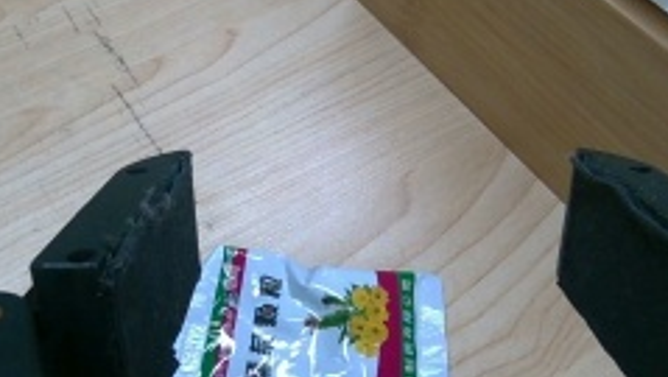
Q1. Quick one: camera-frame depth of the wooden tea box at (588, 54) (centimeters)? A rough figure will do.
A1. Maybe 18 centimeters.

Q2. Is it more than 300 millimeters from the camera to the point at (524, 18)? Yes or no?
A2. No

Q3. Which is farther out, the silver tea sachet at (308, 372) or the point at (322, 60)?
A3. I'd go with the point at (322, 60).

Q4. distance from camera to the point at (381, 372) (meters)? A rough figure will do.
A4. Somewhere near 0.17 meters.

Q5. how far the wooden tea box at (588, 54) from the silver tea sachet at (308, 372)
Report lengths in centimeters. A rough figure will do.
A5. Best guess: 13 centimeters.

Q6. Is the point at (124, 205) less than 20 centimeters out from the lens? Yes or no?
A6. Yes

